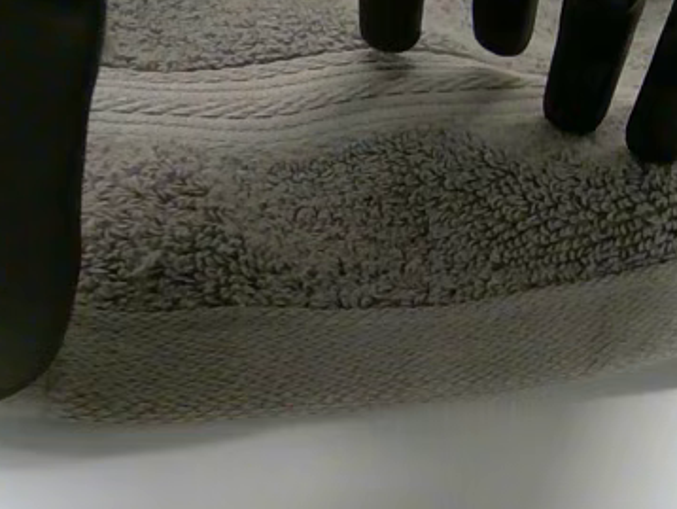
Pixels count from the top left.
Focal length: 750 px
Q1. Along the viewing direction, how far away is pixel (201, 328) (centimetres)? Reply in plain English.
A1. Pixel (201, 328) has a depth from the camera of 12.6 centimetres.

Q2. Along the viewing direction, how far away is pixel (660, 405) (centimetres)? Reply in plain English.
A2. Pixel (660, 405) has a depth from the camera of 13.1 centimetres.

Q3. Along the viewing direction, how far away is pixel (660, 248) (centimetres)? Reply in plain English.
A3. Pixel (660, 248) has a depth from the camera of 13.8 centimetres.

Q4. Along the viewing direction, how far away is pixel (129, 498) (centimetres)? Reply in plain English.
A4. Pixel (129, 498) has a depth from the camera of 10.6 centimetres.

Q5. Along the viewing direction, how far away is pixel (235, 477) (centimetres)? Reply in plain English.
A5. Pixel (235, 477) has a depth from the camera of 11.0 centimetres.

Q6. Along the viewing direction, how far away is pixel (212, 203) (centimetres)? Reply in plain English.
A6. Pixel (212, 203) has a depth from the camera of 14.1 centimetres.

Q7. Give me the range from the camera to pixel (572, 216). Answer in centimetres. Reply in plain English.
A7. The distance from the camera to pixel (572, 216) is 14.1 centimetres.

